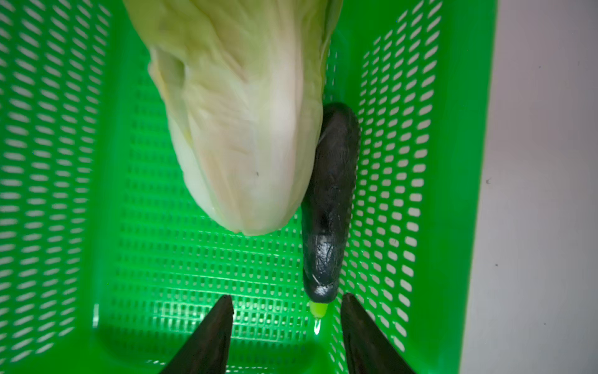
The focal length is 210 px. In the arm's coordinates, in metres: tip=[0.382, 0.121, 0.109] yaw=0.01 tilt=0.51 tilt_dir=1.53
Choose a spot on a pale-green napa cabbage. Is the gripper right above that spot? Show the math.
Pale-green napa cabbage: at (237, 65)
Going straight down, the gripper lands at: (281, 252)
Gap right in the image ≈ -0.020 m
Gap up in the image ≈ 0.099 m
Image right, in the arm's axes = (cos(yaw), sin(yaw)) = (cos(0.01), sin(0.01)) = (1.000, 0.010)
Image up, in the arm's axes = (-sin(yaw), cos(yaw)) = (-0.010, 1.000)
Move = gap right · image right + gap up · image up = -0.020 · (1.000, 0.010) + 0.099 · (-0.010, 1.000) = (-0.021, 0.099) m
New position = tip + move = (0.382, 0.121) + (-0.021, 0.099) = (0.361, 0.220) m
Length of the move = √((-0.021)² + 0.099²) = 0.101 m
Lined up (within 0.02 m)? 0.101 ≥ 0.02, so no
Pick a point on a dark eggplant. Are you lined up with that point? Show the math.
Dark eggplant: at (329, 195)
Going straight down, the gripper lands at: (281, 252)
Gap right in the image ≈ 0.033 m
Gap up in the image ≈ 0.046 m
Image right, in the arm's axes = (cos(yaw), sin(yaw)) = (cos(0.01), sin(0.01)) = (1.000, 0.010)
Image up, in the arm's axes = (-sin(yaw), cos(yaw)) = (-0.010, 1.000)
Move = gap right · image right + gap up · image up = 0.033 · (1.000, 0.010) + 0.046 · (-0.010, 1.000) = (0.033, 0.046) m
New position = tip + move = (0.382, 0.121) + (0.033, 0.046) = (0.415, 0.167) m
Length of the move = √(0.033² + 0.046²) = 0.057 m
Lined up (within 0.02 m)? 0.057 ≥ 0.02, so no
